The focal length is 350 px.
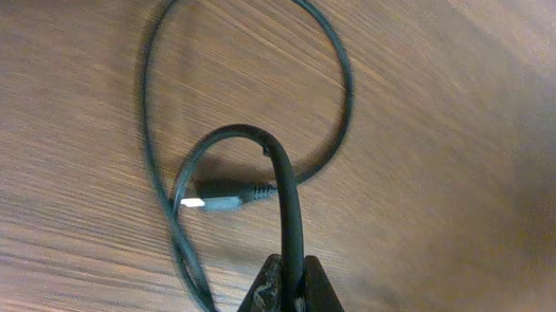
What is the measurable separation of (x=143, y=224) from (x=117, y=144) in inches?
1.80

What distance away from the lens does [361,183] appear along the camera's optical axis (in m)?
0.238

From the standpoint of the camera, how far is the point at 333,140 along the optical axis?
9.05 inches

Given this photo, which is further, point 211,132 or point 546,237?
point 546,237

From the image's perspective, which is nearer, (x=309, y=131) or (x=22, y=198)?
(x=22, y=198)

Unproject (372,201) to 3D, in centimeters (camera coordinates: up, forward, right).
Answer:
(-3.2, 24.1, 6.7)

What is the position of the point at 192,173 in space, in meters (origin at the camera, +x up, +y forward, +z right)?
(-0.010, 0.201, -0.049)

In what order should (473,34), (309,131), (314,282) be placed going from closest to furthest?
(314,282), (309,131), (473,34)

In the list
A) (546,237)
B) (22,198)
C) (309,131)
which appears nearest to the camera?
(22,198)

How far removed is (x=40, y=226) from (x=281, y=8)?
180 mm

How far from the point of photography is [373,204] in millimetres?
241

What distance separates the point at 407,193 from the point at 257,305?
20.8 cm

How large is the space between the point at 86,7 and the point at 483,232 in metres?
0.320

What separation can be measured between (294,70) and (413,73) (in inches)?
3.79

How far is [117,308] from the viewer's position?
0.189m

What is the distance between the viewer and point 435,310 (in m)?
0.261

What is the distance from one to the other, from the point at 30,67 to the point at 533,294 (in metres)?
0.413

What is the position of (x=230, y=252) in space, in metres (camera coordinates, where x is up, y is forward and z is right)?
(-0.058, 0.208, -0.028)

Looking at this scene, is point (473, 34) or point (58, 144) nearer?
point (58, 144)

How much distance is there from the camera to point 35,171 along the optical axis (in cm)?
17.6

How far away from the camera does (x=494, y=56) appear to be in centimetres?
27.9

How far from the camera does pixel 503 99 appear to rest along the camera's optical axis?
0.930 ft

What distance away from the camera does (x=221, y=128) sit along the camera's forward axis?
0.665ft
